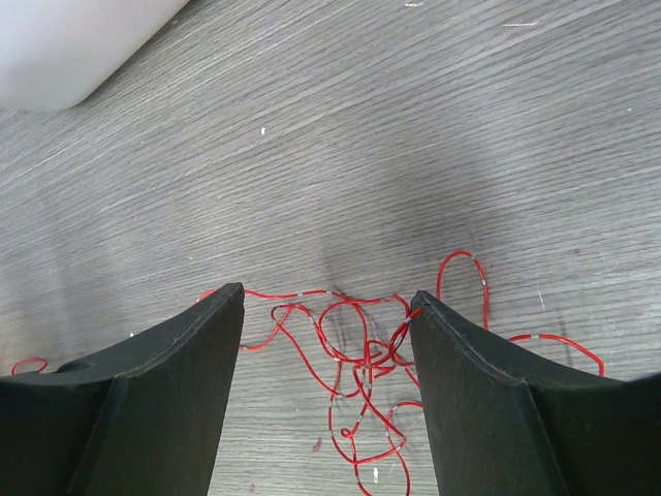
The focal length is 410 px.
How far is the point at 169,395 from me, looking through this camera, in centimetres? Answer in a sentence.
The camera sees the point at 169,395 at a depth of 8.4 cm.
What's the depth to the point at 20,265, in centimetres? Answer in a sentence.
The point at 20,265 has a depth from the camera of 32.7 cm.
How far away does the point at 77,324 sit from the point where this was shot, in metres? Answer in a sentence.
From the lens, the point at 77,324 is about 0.304 m away.
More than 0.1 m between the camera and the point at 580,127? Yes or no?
Yes
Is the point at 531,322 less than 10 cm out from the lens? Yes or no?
No
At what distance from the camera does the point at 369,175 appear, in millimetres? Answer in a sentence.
The range from the camera to the point at 369,175 is 197 mm.
